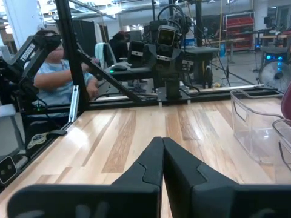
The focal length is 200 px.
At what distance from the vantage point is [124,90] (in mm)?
759

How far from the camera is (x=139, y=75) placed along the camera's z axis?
1280 mm

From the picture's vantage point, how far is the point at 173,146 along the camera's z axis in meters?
0.09

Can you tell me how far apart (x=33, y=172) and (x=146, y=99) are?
46.6cm

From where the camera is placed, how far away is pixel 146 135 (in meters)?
0.54

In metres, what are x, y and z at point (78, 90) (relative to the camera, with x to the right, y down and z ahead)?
(-0.259, -0.069, 0.759)

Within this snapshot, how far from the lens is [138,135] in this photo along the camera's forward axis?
1.763ft

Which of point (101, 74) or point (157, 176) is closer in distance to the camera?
point (157, 176)

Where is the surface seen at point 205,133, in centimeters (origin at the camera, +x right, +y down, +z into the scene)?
(15.7, 6.4, 51.2)

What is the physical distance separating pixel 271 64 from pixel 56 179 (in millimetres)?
3707

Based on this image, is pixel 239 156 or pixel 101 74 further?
pixel 101 74

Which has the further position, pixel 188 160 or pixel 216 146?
pixel 216 146

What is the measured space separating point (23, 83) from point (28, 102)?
0.09 meters

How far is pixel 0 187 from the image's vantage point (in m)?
0.38

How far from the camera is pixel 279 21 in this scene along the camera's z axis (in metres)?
4.09

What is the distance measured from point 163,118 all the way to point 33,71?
0.58m

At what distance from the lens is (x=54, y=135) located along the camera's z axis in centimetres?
59.0
